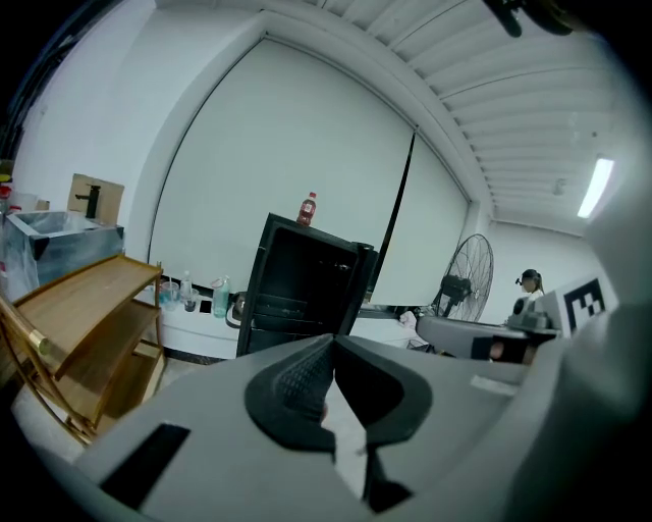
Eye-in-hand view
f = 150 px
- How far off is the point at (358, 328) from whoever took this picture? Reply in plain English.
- Maybe 1.422m.
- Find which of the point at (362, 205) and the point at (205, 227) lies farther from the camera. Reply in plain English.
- The point at (362, 205) is deeper.
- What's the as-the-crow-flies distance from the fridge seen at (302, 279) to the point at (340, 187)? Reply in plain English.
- I get 0.757m.
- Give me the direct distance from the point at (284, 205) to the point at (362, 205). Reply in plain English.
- Close to 0.623m.
